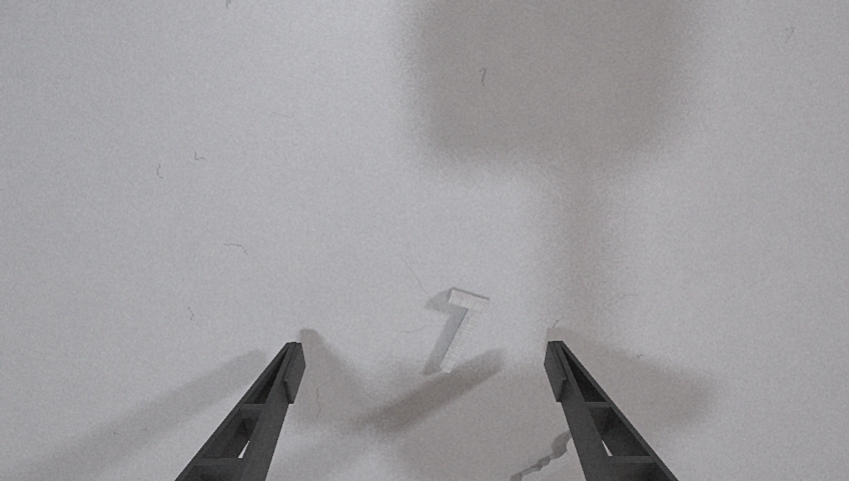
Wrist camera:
Operator: Verify: TCP axis passes within 4 centimetres of the hex key at x=466, y=326.
Robot: yes
Operator: My fingers vs the point at x=319, y=88: how far apart, left to right? Measure in cm.
Robot: 2.8 centimetres to the left, more or less.
Operator: up or down, end-effector frame, gripper line to the point at x=319, y=88, how far
Measure in cm.
Robot: Should be 8.5 centimetres up.
